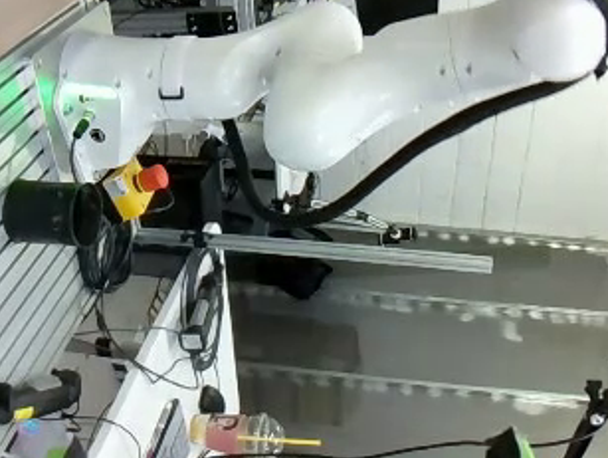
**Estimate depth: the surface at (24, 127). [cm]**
86.2 cm

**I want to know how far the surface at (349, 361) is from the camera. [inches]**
139.8 in

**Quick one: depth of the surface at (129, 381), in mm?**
999 mm

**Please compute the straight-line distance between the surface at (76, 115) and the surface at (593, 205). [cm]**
343.7 cm

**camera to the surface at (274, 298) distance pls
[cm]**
398.2 cm

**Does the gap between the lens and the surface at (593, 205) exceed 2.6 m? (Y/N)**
Y

